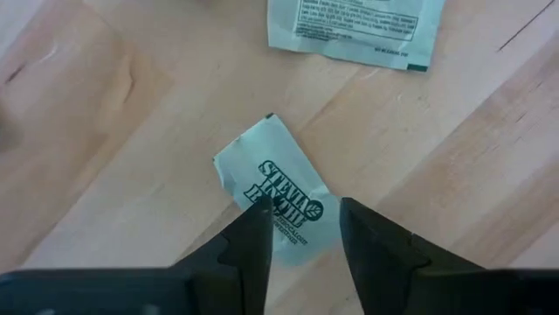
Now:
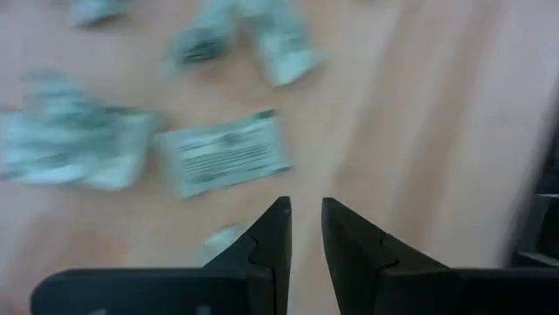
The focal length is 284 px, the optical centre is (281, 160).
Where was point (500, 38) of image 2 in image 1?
out of view
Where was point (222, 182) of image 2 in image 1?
[333, 50]
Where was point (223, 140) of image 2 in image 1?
out of view
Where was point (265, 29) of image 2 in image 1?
out of view
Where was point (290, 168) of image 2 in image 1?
[428, 70]
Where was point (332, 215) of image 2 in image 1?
on the gripper
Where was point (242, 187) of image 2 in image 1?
[354, 71]
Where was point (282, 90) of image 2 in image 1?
out of view
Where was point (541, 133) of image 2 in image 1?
out of view
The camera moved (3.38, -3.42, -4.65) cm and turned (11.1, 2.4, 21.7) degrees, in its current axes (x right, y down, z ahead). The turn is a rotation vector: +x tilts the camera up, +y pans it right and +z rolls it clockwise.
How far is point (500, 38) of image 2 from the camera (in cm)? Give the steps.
In image 1: out of view, so can't triangulate
Depth by eye ≈ 19.1 cm
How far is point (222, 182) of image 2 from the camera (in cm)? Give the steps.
In image 1: (333, 50)
Lens distortion: small
Corrected for the turn = (333, 50) rotated by (-11.1, -2.4, -21.7) degrees = (287, 100)
Shift in y = 100 − 182 = -82 px
Pixels from centre = 100 − 160 = -60 px
Depth = (focal length × move down − pixels from centre × move ahead) / shift = (284 × (-3.42) − (-60) × (-4.65)) / (-82) = (-971.28 − 279) / (-82) = -1250.28 / (-82) = 15.2 cm
